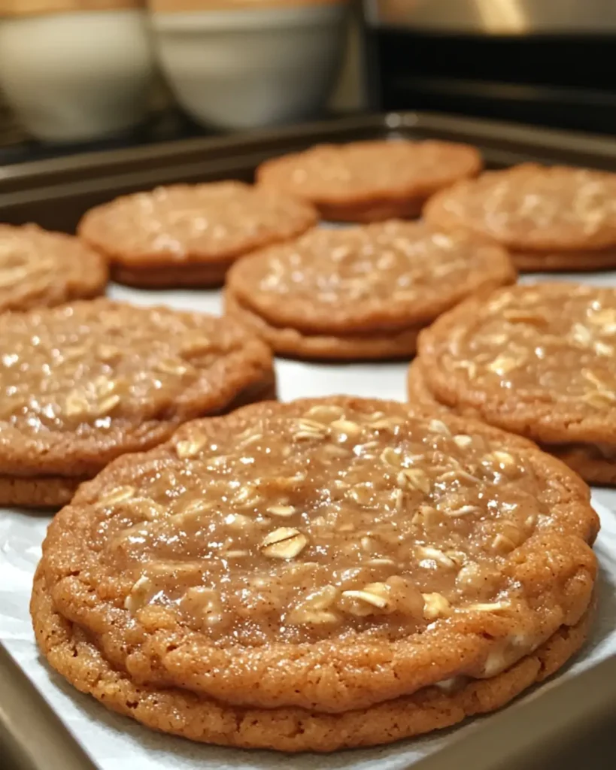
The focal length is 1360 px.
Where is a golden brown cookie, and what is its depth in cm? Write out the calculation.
Pixel: (317, 574)
Endpoints: (31, 604), (590, 550)
Size in pixels = √((590 - 31)² + (604 - 550)²) = 562 px
Actual size ≈ 9.3 cm
Depth = focal length × actual size / size in pixels = 1360 × 9.3 / 562 = 22.5 cm
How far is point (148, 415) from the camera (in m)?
0.286
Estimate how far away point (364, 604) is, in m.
0.217
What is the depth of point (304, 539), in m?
0.232
